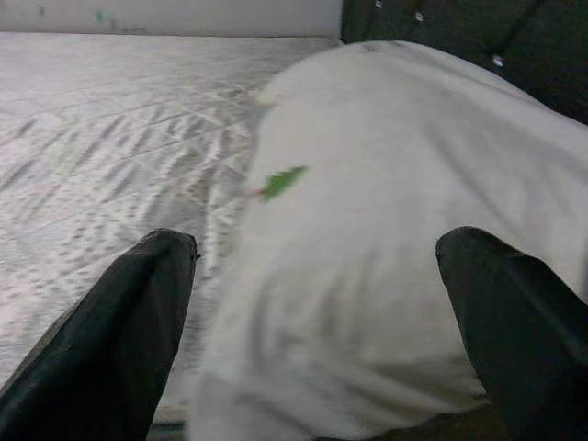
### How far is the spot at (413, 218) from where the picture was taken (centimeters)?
24.8 cm.

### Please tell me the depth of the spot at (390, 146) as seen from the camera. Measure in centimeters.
29.1 cm.

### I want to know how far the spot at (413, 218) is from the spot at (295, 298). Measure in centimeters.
9.5 cm.

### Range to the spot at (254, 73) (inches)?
37.9 in.

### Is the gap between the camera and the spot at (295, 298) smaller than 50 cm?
Yes.

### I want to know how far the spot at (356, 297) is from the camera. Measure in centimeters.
24.0 cm.

